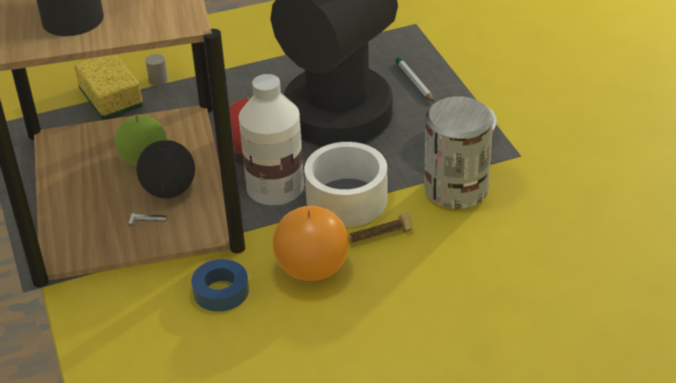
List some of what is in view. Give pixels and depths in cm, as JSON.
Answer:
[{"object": "sponge", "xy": [108, 86], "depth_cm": 150.2}, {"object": "pencil", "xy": [414, 78], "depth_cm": 154.3}]

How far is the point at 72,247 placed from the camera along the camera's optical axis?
132.3 cm

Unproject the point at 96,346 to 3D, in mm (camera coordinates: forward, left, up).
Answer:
(1222, 246, -158)

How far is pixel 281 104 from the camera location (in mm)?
1313

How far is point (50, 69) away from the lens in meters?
1.602

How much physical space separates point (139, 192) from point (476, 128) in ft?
1.304

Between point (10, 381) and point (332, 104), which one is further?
point (10, 381)

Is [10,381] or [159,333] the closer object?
[159,333]

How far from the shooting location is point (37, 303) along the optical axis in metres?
2.185

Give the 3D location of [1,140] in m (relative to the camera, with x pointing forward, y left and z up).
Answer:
(1.158, 0.324, 0.049)

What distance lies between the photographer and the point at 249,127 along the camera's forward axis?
1.315 metres

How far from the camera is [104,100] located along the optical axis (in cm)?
149.4

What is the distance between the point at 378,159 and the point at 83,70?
42.5 centimetres

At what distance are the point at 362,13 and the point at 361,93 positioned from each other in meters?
0.119

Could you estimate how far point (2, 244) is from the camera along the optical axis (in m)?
2.308

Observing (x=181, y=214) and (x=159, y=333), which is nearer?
(x=159, y=333)

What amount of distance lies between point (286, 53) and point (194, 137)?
6.26 inches

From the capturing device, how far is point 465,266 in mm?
1292
